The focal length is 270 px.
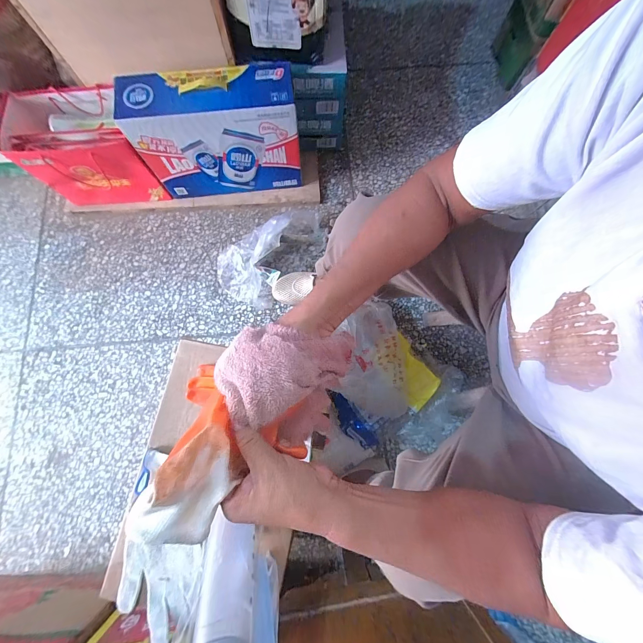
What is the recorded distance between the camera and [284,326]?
265 mm

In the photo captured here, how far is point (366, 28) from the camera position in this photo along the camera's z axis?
42.22 inches

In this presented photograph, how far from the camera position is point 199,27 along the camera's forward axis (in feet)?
2.004

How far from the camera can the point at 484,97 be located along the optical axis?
1.010 meters

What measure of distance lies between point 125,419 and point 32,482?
11.16 inches

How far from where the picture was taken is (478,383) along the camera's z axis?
0.770 meters

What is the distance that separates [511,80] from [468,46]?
23.9 centimetres

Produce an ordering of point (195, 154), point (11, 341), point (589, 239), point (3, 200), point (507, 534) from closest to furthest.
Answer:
point (589, 239)
point (507, 534)
point (195, 154)
point (11, 341)
point (3, 200)

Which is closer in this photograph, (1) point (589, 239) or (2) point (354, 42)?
(1) point (589, 239)

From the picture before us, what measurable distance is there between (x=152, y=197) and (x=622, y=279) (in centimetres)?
108.1

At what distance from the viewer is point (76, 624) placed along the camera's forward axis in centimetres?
54.2

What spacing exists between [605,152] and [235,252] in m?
0.783

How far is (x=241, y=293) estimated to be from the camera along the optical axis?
0.815 metres

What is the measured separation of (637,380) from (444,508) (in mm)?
185

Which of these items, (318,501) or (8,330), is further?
(8,330)

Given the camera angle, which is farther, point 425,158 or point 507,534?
point 425,158

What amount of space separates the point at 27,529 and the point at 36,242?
2.751 ft

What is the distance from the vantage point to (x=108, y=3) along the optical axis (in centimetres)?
59.6

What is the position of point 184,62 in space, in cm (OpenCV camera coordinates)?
(-35.3, -66.6, 70.3)

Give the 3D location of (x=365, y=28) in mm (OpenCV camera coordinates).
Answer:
(174, -1155, 1075)

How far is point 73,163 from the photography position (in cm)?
73.1

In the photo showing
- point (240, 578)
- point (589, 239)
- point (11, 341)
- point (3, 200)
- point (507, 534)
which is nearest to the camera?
point (589, 239)

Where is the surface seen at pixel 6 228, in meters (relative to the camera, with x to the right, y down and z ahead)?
(-1.043, -0.306, 0.903)
